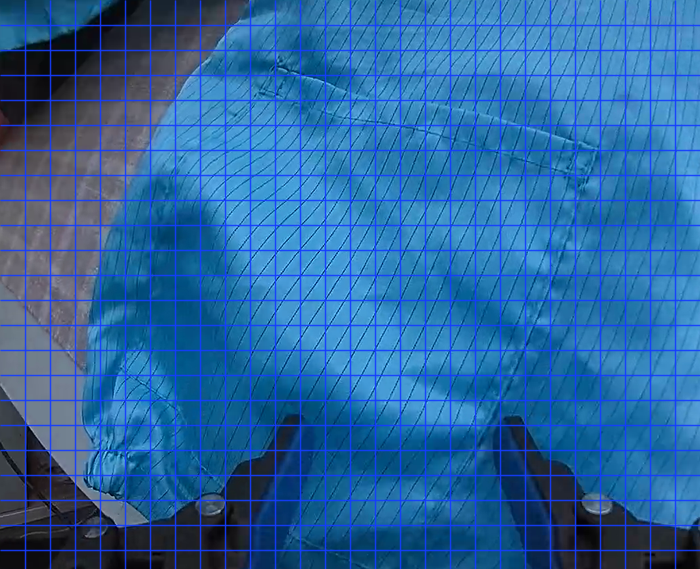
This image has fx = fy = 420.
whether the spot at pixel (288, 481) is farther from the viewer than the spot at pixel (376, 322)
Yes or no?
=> No.
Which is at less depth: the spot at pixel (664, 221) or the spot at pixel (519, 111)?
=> The spot at pixel (664, 221).
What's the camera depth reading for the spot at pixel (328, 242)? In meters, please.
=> 0.15 meters.
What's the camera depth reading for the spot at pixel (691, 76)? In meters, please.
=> 0.11 meters.
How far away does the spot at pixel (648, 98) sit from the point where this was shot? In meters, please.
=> 0.11 meters.
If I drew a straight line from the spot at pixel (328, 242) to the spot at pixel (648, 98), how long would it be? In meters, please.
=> 0.13 meters.
